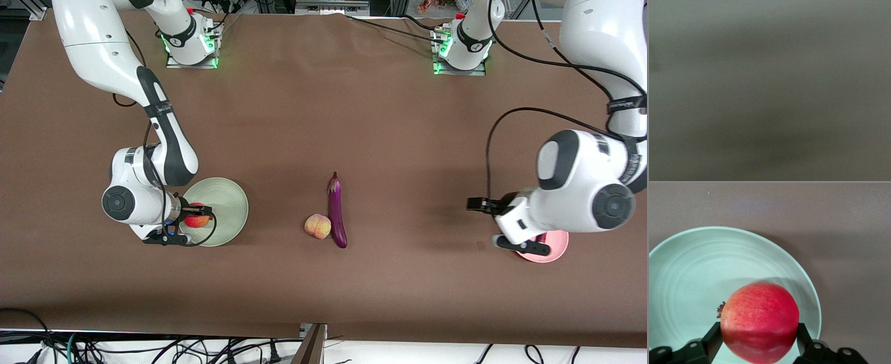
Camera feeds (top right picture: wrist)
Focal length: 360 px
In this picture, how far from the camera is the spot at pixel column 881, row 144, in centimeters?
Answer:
37.2cm
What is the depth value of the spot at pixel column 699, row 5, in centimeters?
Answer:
33.0cm
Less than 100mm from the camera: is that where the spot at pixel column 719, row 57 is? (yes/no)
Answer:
no
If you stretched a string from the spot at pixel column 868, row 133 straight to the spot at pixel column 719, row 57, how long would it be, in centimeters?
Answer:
16.9cm
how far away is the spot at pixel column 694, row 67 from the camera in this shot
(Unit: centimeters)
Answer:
34.2cm
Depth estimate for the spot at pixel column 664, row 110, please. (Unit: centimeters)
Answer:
35.0cm
